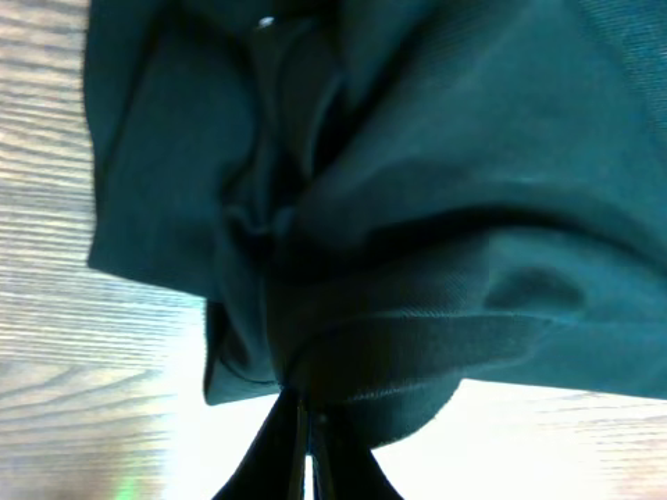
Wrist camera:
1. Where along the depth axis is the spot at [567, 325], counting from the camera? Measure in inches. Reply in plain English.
In camera coordinates, the spot at [567, 325] has a depth of 7.5 inches.
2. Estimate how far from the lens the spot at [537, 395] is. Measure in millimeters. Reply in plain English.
The distance from the camera to the spot at [537, 395] is 240 millimeters.
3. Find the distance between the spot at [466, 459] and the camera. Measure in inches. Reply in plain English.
Relative to the camera, the spot at [466, 459] sits at a depth of 10.6 inches.
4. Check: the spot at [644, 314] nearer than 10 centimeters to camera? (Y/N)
N.
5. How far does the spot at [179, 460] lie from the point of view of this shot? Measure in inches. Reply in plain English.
The distance from the camera to the spot at [179, 460] is 9.7 inches.
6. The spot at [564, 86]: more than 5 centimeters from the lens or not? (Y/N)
Y.
